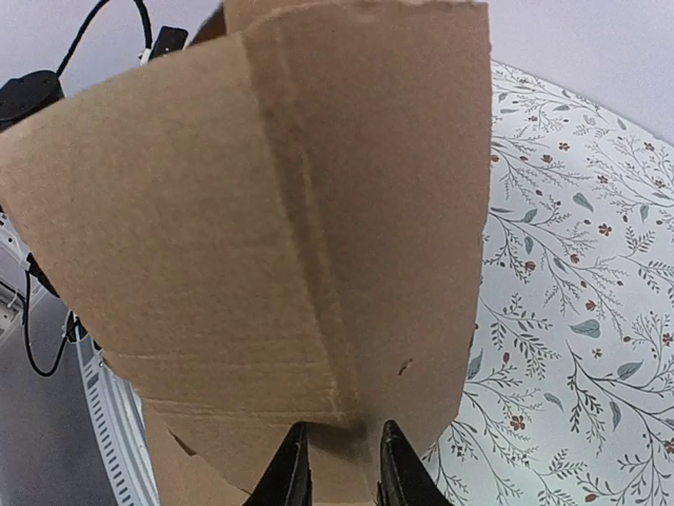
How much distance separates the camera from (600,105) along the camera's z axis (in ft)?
1.42

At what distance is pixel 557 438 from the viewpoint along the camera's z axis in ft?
0.79

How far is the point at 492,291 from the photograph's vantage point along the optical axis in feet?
1.11

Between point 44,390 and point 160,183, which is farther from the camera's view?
point 44,390

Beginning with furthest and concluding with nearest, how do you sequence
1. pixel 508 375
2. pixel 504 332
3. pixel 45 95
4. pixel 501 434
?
pixel 504 332, pixel 508 375, pixel 501 434, pixel 45 95

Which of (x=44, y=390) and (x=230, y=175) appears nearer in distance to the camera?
(x=230, y=175)

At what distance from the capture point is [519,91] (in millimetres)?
494

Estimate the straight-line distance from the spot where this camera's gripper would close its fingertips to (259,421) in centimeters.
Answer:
2.5

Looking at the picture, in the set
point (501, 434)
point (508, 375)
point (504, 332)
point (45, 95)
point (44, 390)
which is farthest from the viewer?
point (44, 390)

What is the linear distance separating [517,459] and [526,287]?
0.17 m

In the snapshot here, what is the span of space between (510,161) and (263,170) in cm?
44.9

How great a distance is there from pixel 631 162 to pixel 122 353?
1.818 feet

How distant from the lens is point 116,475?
32.1cm

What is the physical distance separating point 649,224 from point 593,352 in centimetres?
18.5

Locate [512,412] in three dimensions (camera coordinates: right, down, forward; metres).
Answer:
(0.153, 0.142, 0.269)

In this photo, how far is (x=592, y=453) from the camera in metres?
0.22

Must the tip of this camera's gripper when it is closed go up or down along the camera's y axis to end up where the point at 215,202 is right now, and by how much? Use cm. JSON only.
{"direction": "up", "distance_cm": 6.1}

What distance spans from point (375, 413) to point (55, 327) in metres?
0.66

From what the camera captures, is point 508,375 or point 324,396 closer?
point 324,396

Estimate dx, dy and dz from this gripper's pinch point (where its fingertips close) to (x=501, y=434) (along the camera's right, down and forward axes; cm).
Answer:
(14.0, 10.6, 16.8)

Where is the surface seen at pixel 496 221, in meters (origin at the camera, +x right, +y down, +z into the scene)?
(0.179, -0.033, 0.380)

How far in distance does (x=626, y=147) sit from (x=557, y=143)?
110mm

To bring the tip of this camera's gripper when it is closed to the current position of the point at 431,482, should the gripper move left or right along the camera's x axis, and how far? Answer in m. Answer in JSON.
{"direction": "right", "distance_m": 0.018}

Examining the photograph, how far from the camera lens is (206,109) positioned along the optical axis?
0.05 meters

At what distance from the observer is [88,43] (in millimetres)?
429

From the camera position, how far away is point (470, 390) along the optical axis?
0.29 m

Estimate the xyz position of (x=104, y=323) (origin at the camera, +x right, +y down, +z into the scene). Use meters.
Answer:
(-0.062, 0.019, 0.081)
